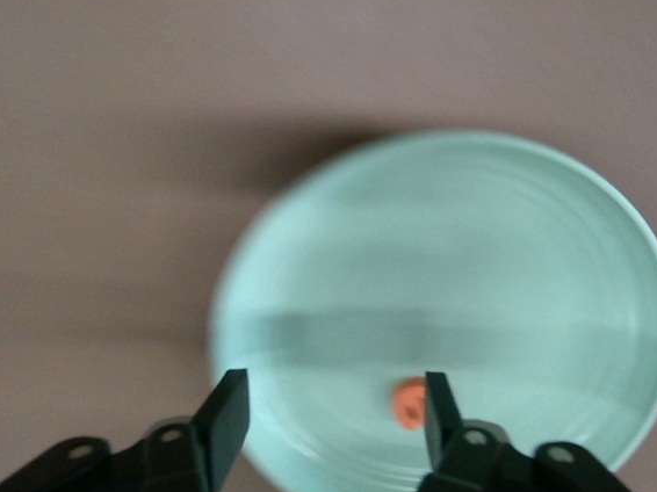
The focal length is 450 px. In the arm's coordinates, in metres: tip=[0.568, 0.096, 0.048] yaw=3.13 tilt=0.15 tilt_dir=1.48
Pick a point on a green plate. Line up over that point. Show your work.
Green plate: pixel (459, 251)
Spot straight below the gripper: (345, 327)
Error right in the picture ≈ 0.053 m
Error up in the picture ≈ 0.038 m
Picture right, in the arm's axes = (cos(yaw), sin(yaw)) = (cos(3.13), sin(3.13)) = (-1.000, 0.012)
Picture up, in the arm's axes = (-sin(yaw), cos(yaw)) = (-0.012, -1.000)
Move = error right × picture right + error up × picture up = 0.053 × (-1.000, 0.012) + 0.038 × (-0.012, -1.000) = (-0.053, -0.037) m
Target = tip + move = (0.568, 0.096) + (-0.053, -0.037) = (0.515, 0.059) m
Distance to move = √((-0.053)² + (-0.037)²) = 0.065 m
Lined up to begin with (within 0.02 m)? 0.065 ≥ 0.02, so no
